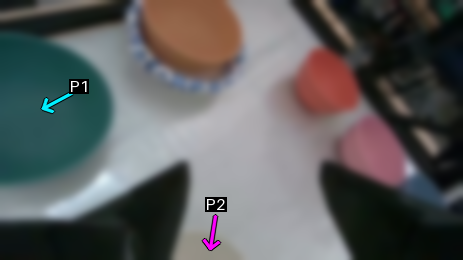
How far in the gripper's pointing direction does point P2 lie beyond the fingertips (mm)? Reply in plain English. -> The approach depth from the fingertips to point P2 is about 111 mm.
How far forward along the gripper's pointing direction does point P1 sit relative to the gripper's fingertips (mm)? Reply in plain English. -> Along the tool axis, point P1 sits beyond the tool tip by 169 mm.
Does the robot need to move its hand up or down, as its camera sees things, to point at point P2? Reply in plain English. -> In image space, the end effector points at point P2 after moving down.
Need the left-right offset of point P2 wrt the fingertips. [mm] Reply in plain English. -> The left/right displacement of point P2 relative to the tool tip is 37 mm left.
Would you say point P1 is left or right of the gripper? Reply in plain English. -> Relative to my fingers, point P1 is on my left.
